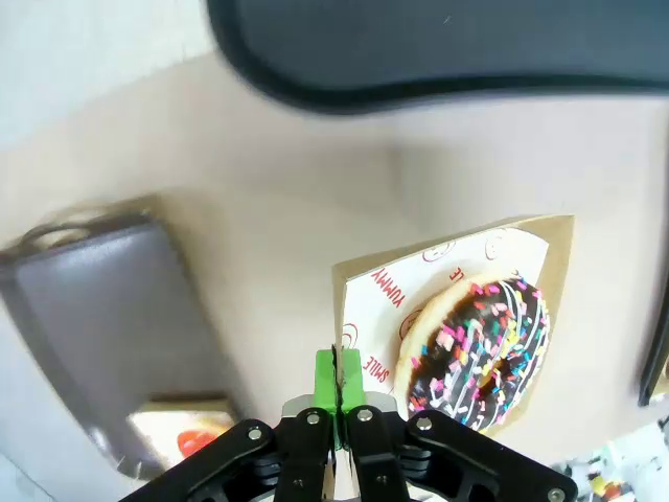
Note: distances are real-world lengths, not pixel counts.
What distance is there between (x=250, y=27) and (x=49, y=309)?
374mm

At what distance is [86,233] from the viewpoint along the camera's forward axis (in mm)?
310

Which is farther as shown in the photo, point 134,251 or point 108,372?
point 108,372

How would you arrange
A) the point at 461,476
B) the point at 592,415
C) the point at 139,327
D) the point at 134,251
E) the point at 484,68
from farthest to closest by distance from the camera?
the point at 592,415 > the point at 139,327 > the point at 134,251 > the point at 484,68 > the point at 461,476

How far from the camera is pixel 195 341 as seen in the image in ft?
1.161

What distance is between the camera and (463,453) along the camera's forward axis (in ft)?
0.277

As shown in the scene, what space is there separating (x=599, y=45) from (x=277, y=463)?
0.367m

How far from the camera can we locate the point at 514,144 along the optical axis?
27.2 cm

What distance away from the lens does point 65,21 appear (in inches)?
9.27

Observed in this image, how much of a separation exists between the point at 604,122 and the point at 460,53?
0.147 m

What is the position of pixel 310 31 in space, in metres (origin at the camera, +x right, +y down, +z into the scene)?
(-0.017, -0.166, 0.246)

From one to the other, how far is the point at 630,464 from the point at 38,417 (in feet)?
3.733

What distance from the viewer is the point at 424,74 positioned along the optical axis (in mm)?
256

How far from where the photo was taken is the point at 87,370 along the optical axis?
0.386 meters

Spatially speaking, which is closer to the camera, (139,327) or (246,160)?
(246,160)

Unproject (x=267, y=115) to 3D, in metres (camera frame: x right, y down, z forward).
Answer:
(-0.051, -0.107, 0.272)

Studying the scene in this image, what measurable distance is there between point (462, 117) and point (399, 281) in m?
0.182

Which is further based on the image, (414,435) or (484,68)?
(484,68)

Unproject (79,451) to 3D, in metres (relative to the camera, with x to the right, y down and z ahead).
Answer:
(-0.428, 0.328, 0.474)

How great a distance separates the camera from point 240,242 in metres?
0.314

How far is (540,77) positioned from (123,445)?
66.2cm

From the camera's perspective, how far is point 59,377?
391mm

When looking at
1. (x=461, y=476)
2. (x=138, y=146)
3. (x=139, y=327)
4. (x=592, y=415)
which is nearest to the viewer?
(x=461, y=476)
